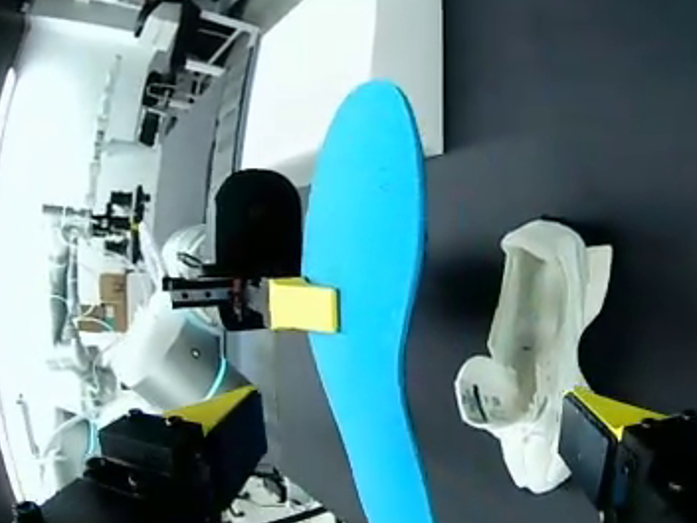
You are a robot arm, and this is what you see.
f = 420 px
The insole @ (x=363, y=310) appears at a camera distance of 183 mm.
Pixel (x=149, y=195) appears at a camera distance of 3496 mm.
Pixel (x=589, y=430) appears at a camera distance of 83 mm.
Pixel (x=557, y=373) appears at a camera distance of 319 mm.
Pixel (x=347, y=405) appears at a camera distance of 207 mm.
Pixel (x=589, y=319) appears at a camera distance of 371 mm.
